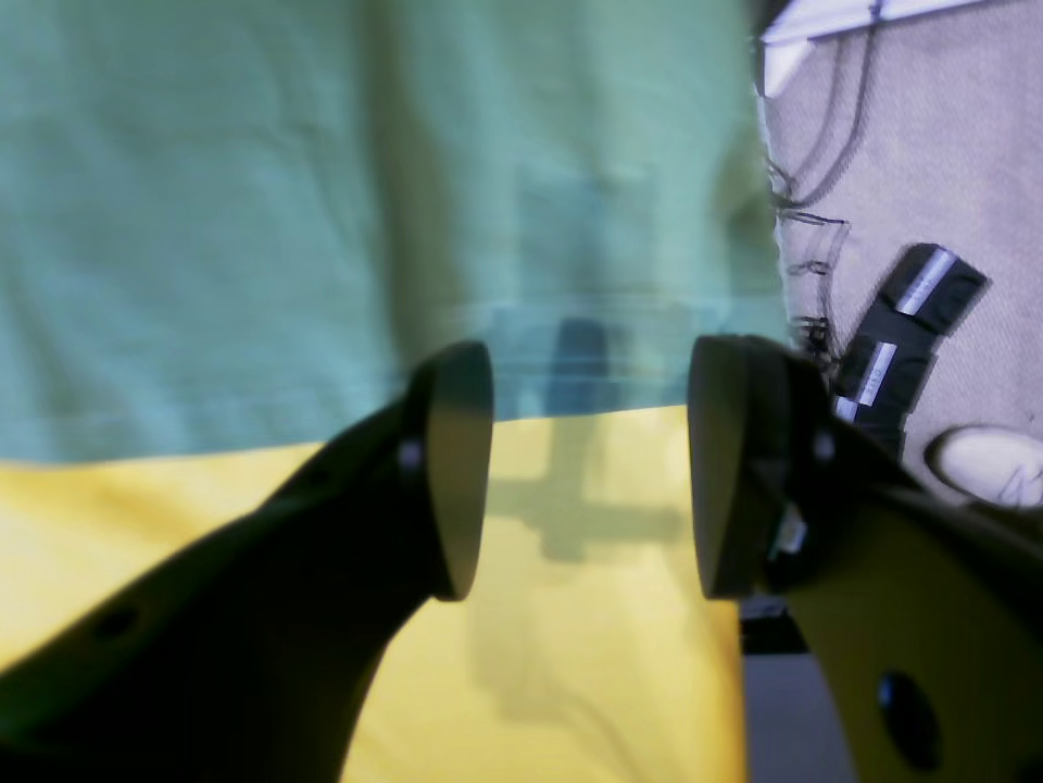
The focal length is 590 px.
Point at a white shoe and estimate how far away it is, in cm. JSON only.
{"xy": [990, 460], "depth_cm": 93.0}
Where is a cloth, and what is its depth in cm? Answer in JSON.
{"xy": [561, 678], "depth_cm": 21.8}
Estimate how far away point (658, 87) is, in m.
0.16
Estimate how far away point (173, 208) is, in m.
0.17
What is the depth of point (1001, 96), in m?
0.79
